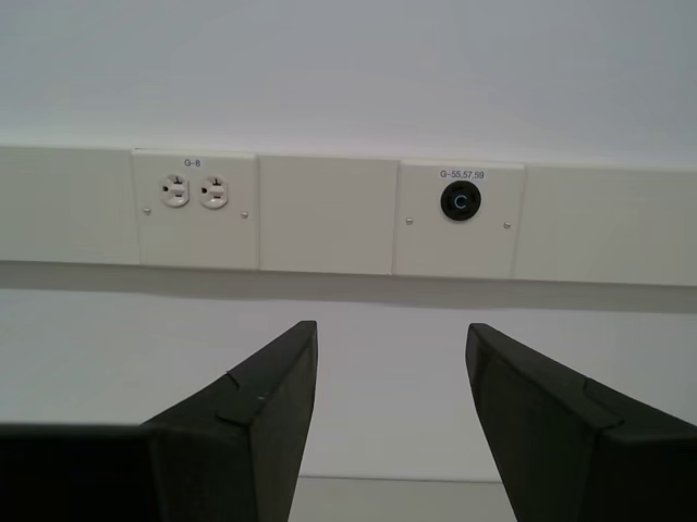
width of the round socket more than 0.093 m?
Nope.
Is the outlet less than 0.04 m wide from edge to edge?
Yep.
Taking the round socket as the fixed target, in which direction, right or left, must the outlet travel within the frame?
Right.
